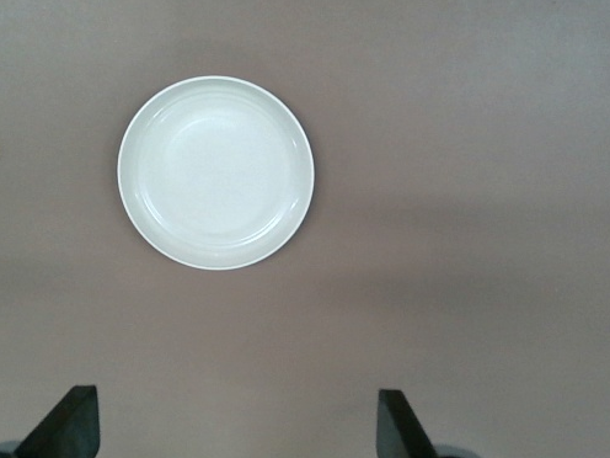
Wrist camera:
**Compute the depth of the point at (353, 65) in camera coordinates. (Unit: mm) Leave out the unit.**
486

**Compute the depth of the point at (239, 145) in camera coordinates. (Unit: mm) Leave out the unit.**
491

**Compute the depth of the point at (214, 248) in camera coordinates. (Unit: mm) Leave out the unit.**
514

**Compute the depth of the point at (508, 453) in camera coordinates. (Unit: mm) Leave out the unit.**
638

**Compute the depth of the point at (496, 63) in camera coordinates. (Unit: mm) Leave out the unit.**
501

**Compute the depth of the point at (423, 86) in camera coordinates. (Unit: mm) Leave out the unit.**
500

